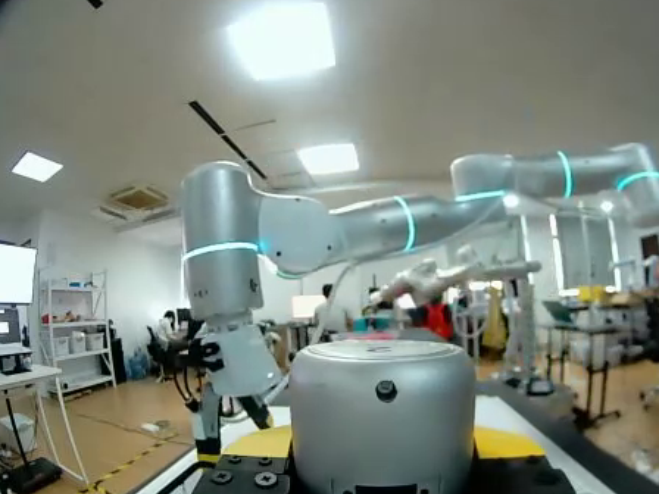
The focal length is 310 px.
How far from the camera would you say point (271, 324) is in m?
4.695

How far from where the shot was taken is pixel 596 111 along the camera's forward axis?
1.909m

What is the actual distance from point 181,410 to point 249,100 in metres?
2.998

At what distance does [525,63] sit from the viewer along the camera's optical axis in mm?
1687

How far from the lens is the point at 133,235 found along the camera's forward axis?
472.9cm

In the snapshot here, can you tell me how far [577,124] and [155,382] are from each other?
20.536 feet

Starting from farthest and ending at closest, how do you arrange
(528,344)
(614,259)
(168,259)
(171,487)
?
(168,259)
(614,259)
(528,344)
(171,487)

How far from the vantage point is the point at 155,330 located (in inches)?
185.56

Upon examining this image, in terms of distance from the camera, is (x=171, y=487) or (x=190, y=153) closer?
(x=171, y=487)

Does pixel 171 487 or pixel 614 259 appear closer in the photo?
pixel 171 487

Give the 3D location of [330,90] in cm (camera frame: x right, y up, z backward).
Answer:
(-4.6, 125.8, -228.5)

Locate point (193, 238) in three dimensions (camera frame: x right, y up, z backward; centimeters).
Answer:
(-16.2, 1.4, -34.5)

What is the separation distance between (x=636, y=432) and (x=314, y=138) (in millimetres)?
3690

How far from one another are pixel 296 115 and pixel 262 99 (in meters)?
0.385

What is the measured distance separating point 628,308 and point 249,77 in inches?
183.76

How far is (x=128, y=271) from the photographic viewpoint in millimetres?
4534

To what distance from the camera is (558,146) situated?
2700mm

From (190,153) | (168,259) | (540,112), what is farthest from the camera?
(168,259)

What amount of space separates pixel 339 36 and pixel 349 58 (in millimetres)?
238

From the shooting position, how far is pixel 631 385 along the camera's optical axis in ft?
5.393

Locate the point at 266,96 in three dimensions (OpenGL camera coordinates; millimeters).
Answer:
(-547, 1223, -2293)

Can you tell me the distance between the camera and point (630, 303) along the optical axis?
8.000 feet
